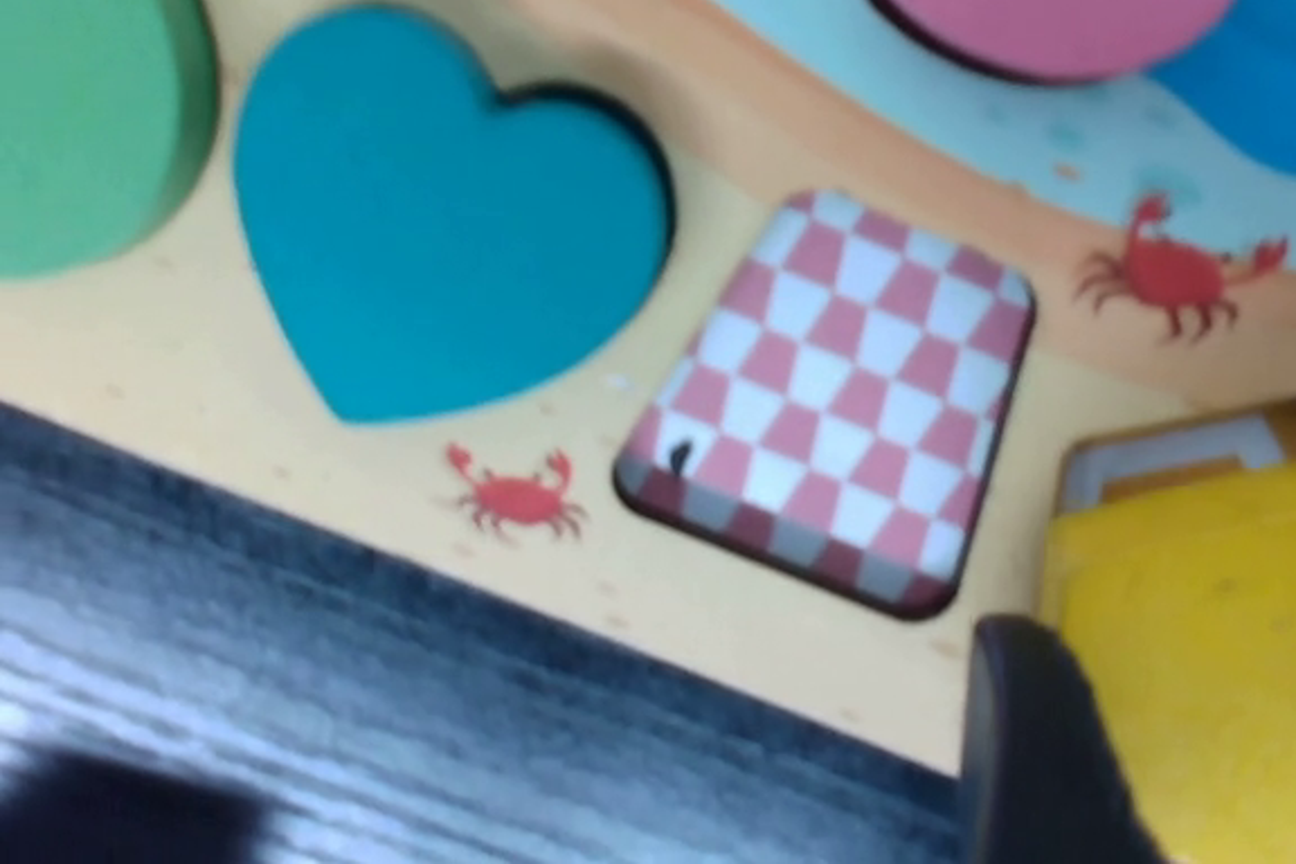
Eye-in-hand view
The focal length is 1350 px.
the teal heart depth from viewpoint: 0.090m
the pink-and-white checkered hollow at pixel 817,435 ↔ the teal heart at pixel 457,235 distance: 0.031m
the pink-and-white checkered hollow at pixel 817,435 z distance from camera: 0.102m
